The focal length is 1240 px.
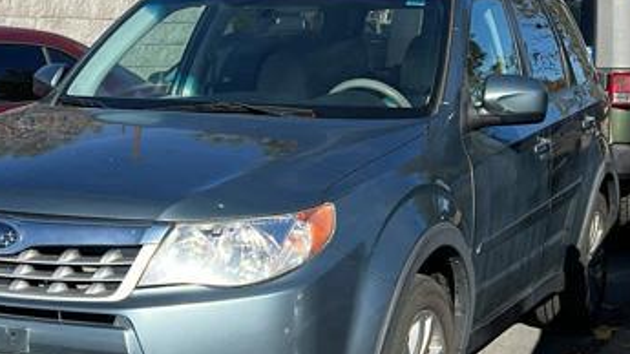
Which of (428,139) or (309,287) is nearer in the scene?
(309,287)

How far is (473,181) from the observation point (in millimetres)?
4639

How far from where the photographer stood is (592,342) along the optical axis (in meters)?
6.58

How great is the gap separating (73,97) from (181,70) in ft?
1.54

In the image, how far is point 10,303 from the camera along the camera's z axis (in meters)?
3.56

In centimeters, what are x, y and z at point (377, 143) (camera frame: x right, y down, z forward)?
(21, -11, 417)

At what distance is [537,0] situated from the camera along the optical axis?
6.17m

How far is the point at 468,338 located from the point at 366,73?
3.60 feet

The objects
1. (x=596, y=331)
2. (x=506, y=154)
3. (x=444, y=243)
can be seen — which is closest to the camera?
(x=444, y=243)

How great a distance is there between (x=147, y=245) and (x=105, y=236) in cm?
13

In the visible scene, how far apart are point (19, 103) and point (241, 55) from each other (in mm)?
2314

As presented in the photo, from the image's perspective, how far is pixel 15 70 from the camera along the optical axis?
279 inches

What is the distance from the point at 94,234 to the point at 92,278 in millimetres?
127

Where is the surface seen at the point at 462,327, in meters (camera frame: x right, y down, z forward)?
(0.54, 0.55, 4.53)

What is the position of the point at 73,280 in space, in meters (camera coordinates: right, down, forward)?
(-0.70, 0.30, 3.54)

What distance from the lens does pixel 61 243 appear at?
3559mm

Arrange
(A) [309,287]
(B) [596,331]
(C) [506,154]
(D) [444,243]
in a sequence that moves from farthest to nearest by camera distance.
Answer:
(B) [596,331]
(C) [506,154]
(D) [444,243]
(A) [309,287]

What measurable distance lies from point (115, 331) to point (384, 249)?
876 mm

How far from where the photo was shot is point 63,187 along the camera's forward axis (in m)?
3.70

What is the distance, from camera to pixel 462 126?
4.66 meters

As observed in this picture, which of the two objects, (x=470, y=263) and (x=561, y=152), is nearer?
(x=470, y=263)

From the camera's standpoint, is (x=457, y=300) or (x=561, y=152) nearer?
(x=457, y=300)

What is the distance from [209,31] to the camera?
5.34 metres
